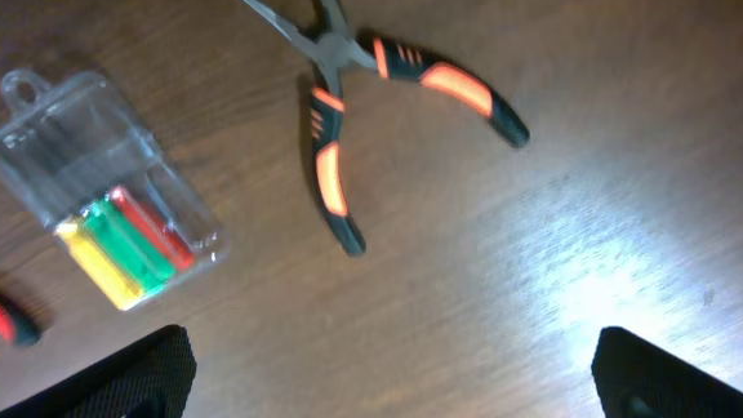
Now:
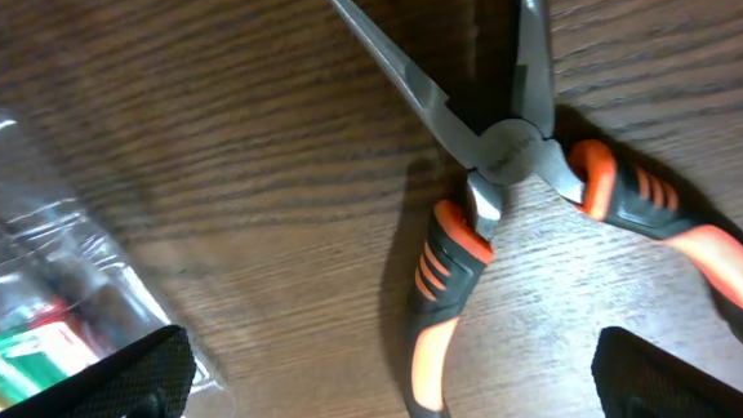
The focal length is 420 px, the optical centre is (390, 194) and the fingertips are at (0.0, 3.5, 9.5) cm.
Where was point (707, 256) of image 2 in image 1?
[448, 83]
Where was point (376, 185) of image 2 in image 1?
[283, 90]
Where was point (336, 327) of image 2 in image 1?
[282, 186]
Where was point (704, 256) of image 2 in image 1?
[446, 83]
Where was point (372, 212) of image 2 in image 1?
[284, 106]
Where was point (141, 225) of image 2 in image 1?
[169, 135]
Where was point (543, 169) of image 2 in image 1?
[352, 55]
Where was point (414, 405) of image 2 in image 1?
[328, 214]
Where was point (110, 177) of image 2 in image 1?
[151, 110]
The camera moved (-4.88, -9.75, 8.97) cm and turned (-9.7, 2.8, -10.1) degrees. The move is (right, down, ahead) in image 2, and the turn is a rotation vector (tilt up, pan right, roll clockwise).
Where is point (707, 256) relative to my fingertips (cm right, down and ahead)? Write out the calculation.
In image 1: (448, 83)
Lens distortion: small
Without the rotation = (448, 83) rotated by (9.7, -2.8, 10.1) degrees = (456, 15)
Disparity in x = 456 - 707 = -251 px
Pixels from centre = 456 - 390 = 66 px
Depth = (focal length * move right - pixels from centre * move ahead) / disparity = (420 * (-4.88) - 66 * 8.97) / (-251) = (-2049.6 - 592.02) / (-251) = -2641.62 / (-251) = 10.5 cm
Right of the camera = (x - centre x) * depth / focal length = (707 - 390) * 10.5 / 420 = 7.9 cm
Down from the camera = (y - centre y) * depth / focal length = (256 - 194) * 10.5 / 420 = 1.6 cm
From the fingertips = (right, down, depth) - fingertips = (7.9, 1.6, 10.5) - (0.0, 3.5, 9.5) = (7.9, -1.9, 1.0) cm
Would closing now pinch that exact spot? no
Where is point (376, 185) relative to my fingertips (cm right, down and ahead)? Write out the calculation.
In image 1: (283, 90)
Lens distortion: small
Without the rotation = (283, 90) rotated by (9.7, -2.8, 10.1) degrees = (281, -12)
Disparity in y = -12 - 185 = -197 px
Pixels from centre = -12 - 194 = -206 px
Depth = (focal length * move down - pixels from centre * move ahead) / disparity = (420 * (-9.75) - (-206) * 8.97) / (-197) = (-4095 - (-1847.82)) / (-197) = -2247.18 / (-197) = 11.4 cm
Right of the camera = (x - centre x) * depth / focal length = (376 - 390) * 11.4 / 420 = -0.4 cm
Down from the camera = (y - centre y) * depth / focal length = (185 - 194) * 11.4 / 420 = -0.2 cm
From the fingertips = (right, down, depth) - fingertips = (-0.4, -0.2, 11.4) - (0.0, 3.5, 9.5) = (-0.4, -3.7, 1.9) cm
Would closing now pinch that exact spot? no
